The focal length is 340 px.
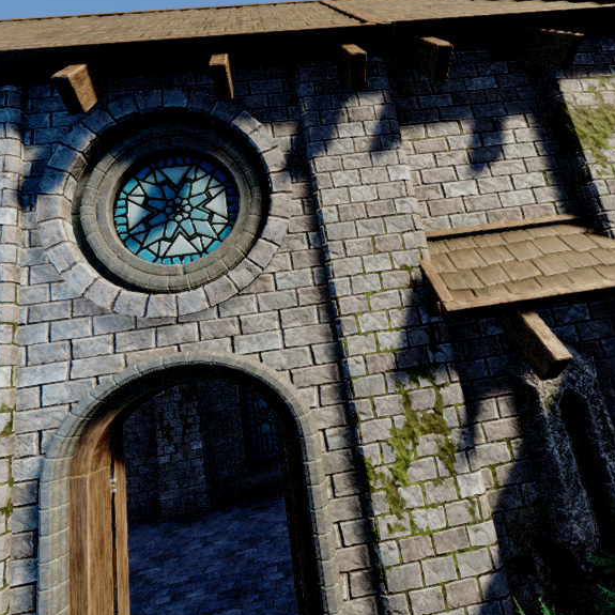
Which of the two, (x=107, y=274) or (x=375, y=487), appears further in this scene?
(x=107, y=274)

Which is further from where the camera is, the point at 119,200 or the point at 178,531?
the point at 178,531

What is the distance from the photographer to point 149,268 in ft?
11.4

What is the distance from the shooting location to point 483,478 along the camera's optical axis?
3.09 meters

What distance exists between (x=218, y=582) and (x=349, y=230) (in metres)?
5.06

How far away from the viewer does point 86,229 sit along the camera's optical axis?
348 cm

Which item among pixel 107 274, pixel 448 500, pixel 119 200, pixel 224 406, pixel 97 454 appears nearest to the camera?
pixel 448 500

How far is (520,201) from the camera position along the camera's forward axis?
12.0 ft

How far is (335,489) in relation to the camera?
9.70ft

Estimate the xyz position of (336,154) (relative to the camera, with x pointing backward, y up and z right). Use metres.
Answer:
(-3.50, 1.58, 0.30)

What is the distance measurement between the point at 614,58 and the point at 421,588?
5931 millimetres

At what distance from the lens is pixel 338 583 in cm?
277

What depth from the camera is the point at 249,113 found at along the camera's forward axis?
3.70 m

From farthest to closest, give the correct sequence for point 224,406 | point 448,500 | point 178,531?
point 224,406, point 178,531, point 448,500

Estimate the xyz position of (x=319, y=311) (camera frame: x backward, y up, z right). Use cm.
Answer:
(-327, -4, 12)

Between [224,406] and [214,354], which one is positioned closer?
[214,354]

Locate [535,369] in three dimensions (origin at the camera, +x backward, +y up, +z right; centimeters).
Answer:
(-280, -52, 191)

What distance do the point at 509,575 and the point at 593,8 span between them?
5714 mm

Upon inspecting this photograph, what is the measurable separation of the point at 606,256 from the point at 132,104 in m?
5.05

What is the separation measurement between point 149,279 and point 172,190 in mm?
1072

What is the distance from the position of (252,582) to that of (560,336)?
490cm

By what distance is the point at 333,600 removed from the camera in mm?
2674

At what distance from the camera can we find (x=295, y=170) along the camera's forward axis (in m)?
3.57
